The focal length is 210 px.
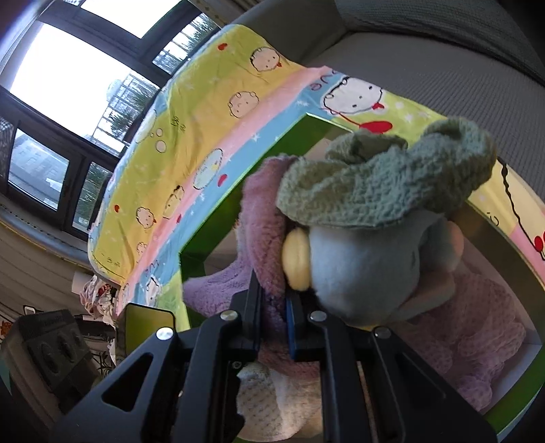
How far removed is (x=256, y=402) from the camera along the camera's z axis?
12.6 centimetres

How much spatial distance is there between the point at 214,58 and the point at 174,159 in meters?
0.28

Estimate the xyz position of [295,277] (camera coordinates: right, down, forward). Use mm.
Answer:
(9, 23, 88)

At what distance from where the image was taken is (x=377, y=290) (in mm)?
70

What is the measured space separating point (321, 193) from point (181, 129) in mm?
503

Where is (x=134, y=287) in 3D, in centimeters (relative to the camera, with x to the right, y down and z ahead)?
(-43.0, 19.8, 52.1)

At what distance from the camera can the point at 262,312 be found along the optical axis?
8.9 centimetres

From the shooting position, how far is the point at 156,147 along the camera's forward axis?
47.1 centimetres

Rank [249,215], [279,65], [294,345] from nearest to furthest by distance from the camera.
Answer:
[294,345] < [249,215] < [279,65]

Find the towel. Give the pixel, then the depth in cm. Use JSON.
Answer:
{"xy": [266, 218], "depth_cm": 10.0}

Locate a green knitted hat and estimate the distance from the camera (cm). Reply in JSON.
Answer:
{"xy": [385, 184], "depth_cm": 6.1}

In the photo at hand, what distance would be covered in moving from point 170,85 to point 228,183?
0.38 meters

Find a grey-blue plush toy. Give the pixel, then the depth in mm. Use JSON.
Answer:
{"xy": [368, 259], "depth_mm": 67}

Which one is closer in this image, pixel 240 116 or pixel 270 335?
pixel 270 335

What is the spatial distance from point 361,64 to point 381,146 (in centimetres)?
34.1

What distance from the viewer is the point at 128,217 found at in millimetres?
543

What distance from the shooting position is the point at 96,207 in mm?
1067

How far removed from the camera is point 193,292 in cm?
13.7

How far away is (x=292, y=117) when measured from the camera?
303 mm

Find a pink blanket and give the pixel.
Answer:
(477, 341)

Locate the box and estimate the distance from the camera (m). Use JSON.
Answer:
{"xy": [218, 211], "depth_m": 0.203}

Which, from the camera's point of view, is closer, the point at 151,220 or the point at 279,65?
the point at 279,65
